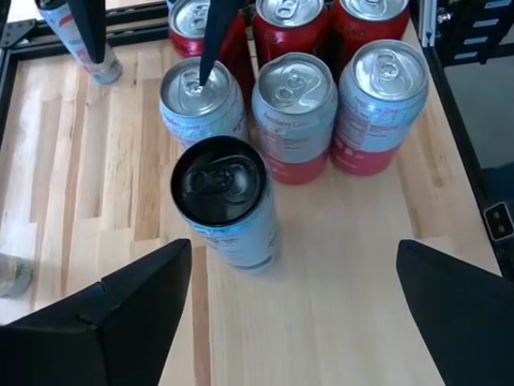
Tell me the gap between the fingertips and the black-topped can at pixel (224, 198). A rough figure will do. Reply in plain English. Measured at the fingertips, my distance to the black-topped can at pixel (224, 198) is 0.08 m.
